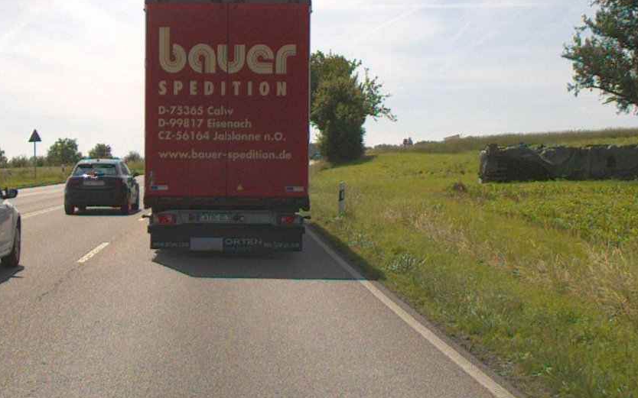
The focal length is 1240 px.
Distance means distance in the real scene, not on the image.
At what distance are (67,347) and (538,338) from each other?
372 cm

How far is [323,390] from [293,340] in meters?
2.21

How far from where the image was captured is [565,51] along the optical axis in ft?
187

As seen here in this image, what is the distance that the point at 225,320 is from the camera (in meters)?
11.6

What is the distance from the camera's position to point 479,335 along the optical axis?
11.1 meters

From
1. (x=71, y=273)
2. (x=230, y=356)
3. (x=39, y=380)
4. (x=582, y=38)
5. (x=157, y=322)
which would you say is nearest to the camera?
(x=39, y=380)

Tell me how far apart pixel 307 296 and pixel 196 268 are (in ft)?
12.0

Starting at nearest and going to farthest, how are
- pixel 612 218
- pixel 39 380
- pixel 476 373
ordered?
pixel 39 380
pixel 476 373
pixel 612 218

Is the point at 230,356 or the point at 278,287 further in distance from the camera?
the point at 278,287

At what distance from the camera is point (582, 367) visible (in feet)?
28.2

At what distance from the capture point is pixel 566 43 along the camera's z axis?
187ft

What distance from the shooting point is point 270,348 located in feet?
32.7

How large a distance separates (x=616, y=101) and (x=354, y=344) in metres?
50.2

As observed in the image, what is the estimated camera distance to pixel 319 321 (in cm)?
1177

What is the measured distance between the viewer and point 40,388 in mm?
8146

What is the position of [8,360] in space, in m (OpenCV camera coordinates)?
(-2.31, 1.15, 9.10)

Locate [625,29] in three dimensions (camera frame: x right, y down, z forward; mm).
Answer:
(13469, -7166, 55705)

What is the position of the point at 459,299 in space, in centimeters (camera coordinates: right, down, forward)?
(142, 97, 1276)

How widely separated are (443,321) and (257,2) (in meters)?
7.88

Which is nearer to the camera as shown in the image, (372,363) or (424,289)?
(372,363)

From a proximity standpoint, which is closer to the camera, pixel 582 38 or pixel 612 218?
pixel 612 218

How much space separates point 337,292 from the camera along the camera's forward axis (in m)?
14.5

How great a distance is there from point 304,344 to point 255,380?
5.43 ft
